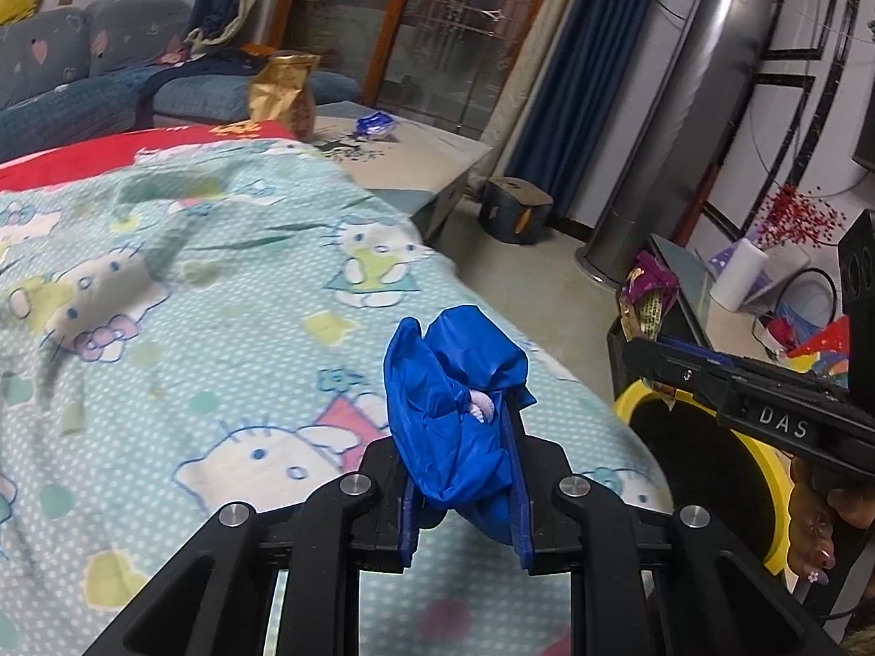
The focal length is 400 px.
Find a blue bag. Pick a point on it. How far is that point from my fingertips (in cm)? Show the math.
Where the fingertips would meet: pixel (464, 415), depth ~ 13.1 cm
Blue bag: pixel (451, 378), depth ~ 11.0 cm
Forward = object depth - fingertip depth = 11.0 - 13.1 = -2.1 cm
Right of the fingertips ~ -0.3 cm
Down from the fingertips ~ -1.6 cm
Total distance = sqrt(forward**2 + right**2 + down**2) = sqrt((-2.1)**2 + (-0.3)**2 + (-1.6)**2) = 2.7 cm
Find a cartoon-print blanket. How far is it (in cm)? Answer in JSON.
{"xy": [169, 333], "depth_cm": 19.0}
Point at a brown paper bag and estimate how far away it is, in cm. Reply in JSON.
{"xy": [281, 96], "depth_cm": 80.3}
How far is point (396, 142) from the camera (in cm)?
117.8
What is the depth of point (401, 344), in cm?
10.8
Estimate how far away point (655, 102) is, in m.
1.493
